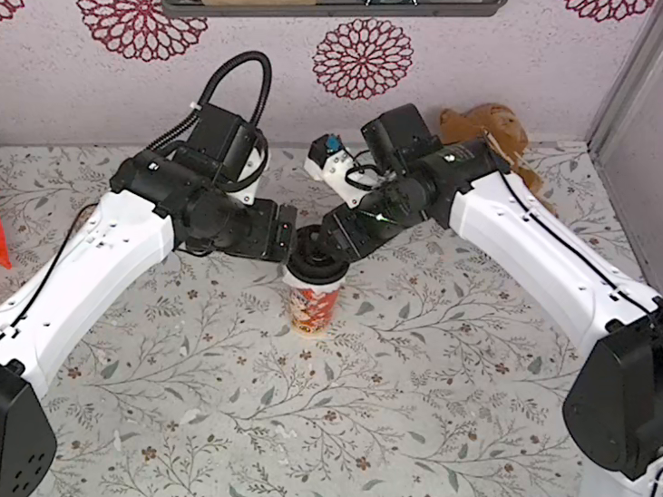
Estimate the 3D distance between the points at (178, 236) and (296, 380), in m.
0.435
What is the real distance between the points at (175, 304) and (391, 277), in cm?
34.1
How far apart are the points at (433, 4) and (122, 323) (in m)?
0.648
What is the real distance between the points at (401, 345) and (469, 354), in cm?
9.7
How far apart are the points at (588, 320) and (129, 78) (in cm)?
86.2
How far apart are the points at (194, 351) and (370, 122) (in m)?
0.448
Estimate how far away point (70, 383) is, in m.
0.949
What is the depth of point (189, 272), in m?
1.070
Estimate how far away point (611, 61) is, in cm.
115.3
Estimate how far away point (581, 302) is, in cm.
52.3
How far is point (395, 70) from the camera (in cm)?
117.3
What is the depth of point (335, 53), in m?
1.144
